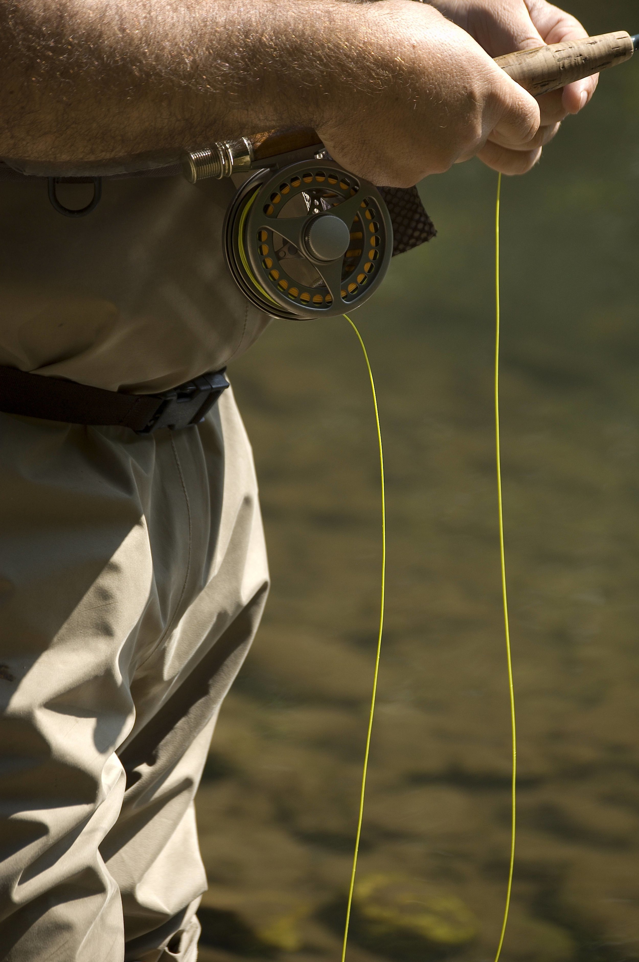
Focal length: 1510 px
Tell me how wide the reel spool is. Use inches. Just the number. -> 3.4
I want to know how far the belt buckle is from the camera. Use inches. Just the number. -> 33.3
